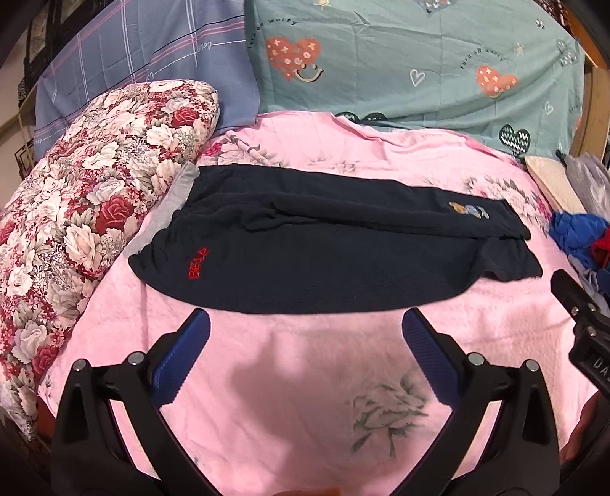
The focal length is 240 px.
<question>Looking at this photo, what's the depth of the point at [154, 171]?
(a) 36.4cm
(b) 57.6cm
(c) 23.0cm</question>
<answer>a</answer>
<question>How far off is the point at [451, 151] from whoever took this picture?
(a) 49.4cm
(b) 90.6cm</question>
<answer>a</answer>
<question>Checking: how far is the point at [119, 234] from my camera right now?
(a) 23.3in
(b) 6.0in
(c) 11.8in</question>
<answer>c</answer>
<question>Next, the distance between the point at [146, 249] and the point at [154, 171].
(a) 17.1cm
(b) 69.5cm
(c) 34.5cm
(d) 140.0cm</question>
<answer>a</answer>
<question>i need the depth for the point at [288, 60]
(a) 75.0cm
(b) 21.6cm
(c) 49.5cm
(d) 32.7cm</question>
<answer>c</answer>
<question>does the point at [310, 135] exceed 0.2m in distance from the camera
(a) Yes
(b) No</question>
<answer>a</answer>
